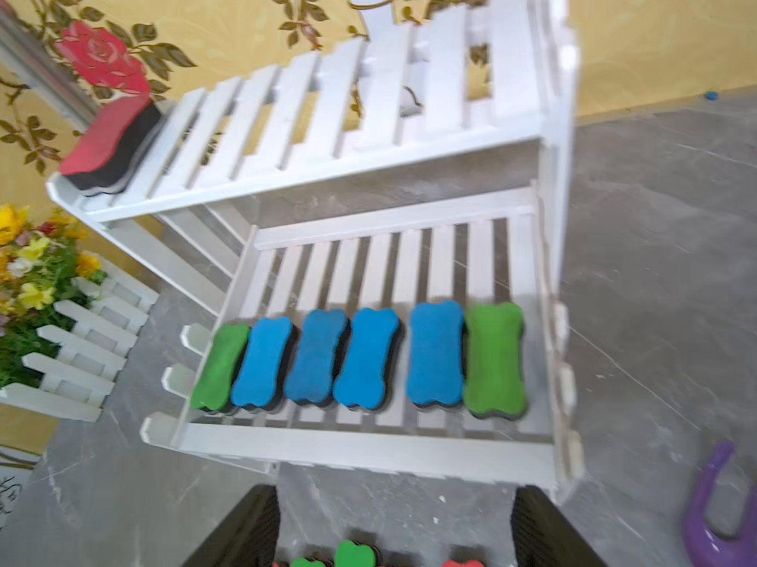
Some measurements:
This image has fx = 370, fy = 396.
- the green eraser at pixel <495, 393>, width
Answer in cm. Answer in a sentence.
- From the image, the width of the green eraser at pixel <495, 393> is estimated at 3.2 centimetres.
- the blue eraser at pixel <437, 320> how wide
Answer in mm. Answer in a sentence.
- The blue eraser at pixel <437, 320> is roughly 34 millimetres across.
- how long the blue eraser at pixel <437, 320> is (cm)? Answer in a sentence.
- The true length of the blue eraser at pixel <437, 320>, not its pixel size, is 6.6 centimetres.
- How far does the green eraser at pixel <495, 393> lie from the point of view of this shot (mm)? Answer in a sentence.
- The green eraser at pixel <495, 393> appears at a camera distance of 225 millimetres.
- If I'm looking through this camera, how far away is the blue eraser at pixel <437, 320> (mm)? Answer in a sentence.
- The distance between the lens and the blue eraser at pixel <437, 320> is 263 millimetres.
